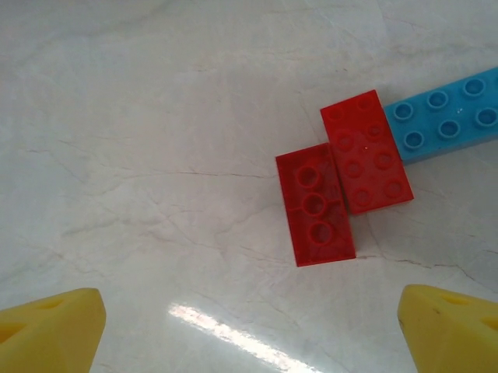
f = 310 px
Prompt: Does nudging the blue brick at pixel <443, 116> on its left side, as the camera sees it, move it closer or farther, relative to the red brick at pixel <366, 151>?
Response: Farther

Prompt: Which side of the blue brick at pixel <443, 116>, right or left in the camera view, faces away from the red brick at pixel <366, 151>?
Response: Right

